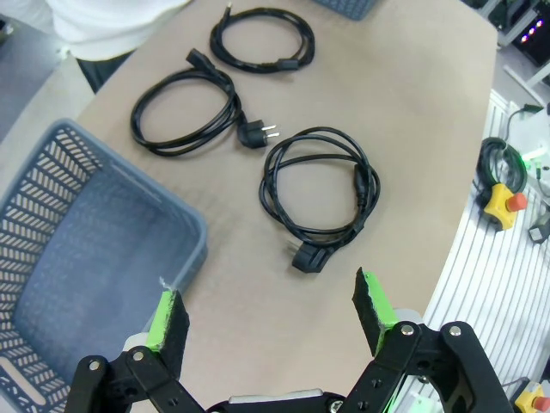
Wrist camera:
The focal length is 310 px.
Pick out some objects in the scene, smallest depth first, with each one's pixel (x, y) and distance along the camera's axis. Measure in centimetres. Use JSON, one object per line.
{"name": "blue plastic basket", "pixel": [88, 239], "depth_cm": 36.7}
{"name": "black power cable", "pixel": [317, 246], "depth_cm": 37.6}
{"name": "coiled black cable", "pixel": [203, 68], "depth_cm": 42.4}
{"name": "black power cable", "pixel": [305, 54], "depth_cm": 45.8}
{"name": "yellow emergency stop button", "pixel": [504, 205], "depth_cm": 55.4}
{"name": "coiled black cable", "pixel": [498, 162], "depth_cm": 61.9}
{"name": "black power cable", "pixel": [530, 108], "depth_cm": 65.1}

